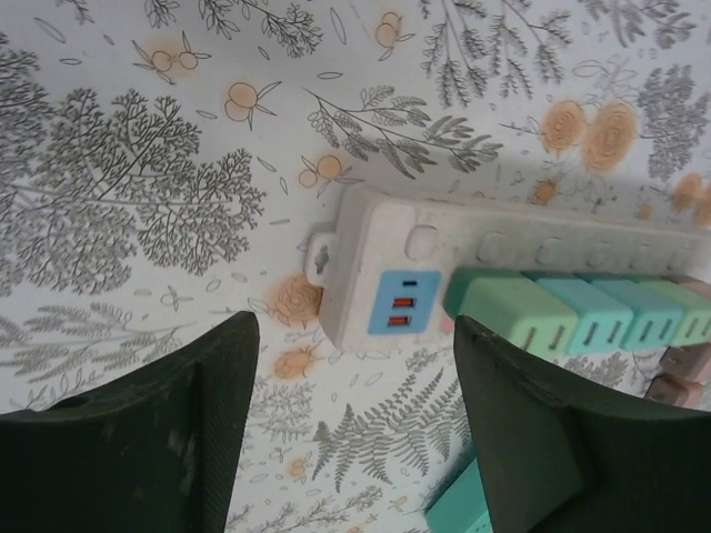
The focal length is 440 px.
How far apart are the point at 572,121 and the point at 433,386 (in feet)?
0.601

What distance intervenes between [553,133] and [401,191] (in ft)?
0.346

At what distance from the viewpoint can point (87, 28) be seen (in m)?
0.144

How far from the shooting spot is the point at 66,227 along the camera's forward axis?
6.52 inches

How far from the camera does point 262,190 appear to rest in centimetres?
19.0

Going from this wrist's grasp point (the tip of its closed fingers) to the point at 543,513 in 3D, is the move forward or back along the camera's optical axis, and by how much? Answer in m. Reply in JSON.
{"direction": "back", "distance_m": 0.073}

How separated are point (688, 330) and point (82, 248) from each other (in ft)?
1.001

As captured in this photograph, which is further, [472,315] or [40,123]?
[472,315]

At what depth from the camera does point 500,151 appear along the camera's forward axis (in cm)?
23.3

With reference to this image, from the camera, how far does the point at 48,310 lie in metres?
0.175

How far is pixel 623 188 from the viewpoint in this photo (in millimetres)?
285

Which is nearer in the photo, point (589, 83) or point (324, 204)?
point (324, 204)

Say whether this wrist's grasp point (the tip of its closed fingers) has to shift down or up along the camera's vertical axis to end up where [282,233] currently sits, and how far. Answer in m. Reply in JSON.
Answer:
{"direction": "up", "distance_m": 0.034}

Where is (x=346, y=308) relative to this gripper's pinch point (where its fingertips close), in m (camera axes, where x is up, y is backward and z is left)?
(0.000, -0.051, 0.004)

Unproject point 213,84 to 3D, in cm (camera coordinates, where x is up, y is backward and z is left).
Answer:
(7.0, -16.6, 5.3)

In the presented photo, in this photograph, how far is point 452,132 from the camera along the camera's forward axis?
0.216 metres

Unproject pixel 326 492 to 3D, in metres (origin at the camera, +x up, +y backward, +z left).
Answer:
(-0.152, -0.292, 0.017)

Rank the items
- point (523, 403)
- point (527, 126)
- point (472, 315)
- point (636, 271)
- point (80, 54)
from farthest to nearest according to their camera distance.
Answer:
point (636, 271) → point (527, 126) → point (472, 315) → point (80, 54) → point (523, 403)

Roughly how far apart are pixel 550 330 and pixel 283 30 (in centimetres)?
16.5

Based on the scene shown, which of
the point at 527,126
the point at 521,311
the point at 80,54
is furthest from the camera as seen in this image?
the point at 527,126

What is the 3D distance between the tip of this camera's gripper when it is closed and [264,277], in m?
0.074

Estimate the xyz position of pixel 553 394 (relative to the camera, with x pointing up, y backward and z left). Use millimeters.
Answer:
(-23, -78, -37)

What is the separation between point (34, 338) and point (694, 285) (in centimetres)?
37.0

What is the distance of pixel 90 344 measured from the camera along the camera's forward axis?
0.617 feet

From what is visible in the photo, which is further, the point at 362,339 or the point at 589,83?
the point at 589,83

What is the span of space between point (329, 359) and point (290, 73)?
5.83 inches

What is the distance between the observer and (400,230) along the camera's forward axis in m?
0.190
